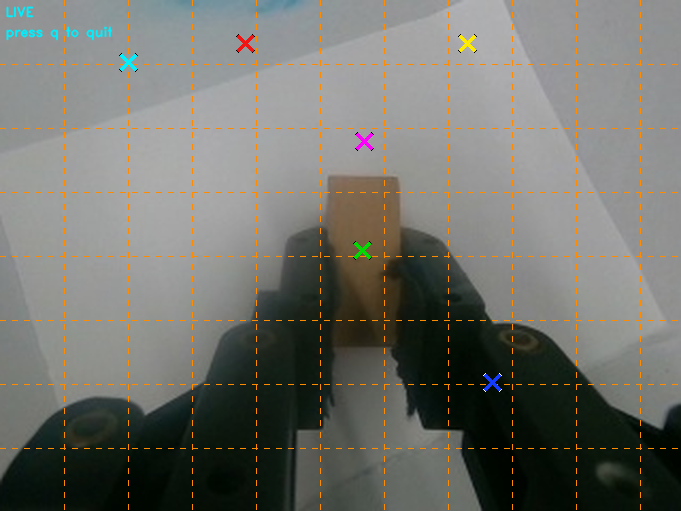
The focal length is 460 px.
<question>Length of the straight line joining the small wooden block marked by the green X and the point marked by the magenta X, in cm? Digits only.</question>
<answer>4.2</answer>
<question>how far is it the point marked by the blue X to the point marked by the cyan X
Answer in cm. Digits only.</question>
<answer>11.9</answer>
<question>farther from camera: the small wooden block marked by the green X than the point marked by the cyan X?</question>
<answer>No.</answer>
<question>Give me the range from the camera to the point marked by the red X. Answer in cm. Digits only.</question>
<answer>12.6</answer>
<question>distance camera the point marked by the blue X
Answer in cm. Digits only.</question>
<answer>6.6</answer>
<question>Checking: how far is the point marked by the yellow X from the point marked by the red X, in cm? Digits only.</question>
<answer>6.2</answer>
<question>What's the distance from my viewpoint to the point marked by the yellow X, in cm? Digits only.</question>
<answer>13.2</answer>
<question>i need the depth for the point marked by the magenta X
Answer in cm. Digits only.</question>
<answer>12.3</answer>
